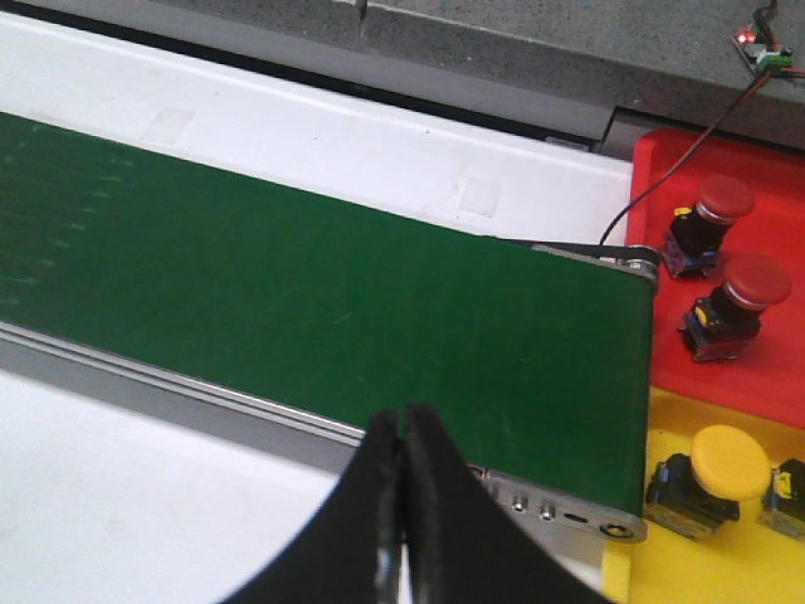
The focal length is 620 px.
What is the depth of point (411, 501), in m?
0.09
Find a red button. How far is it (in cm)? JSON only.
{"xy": [756, 279], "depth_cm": 37.1}
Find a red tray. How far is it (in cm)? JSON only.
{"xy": [764, 383], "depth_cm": 41.6}
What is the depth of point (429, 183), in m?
0.52
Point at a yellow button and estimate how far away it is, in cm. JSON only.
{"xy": [731, 464], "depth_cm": 30.3}
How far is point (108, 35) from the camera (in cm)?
61.9
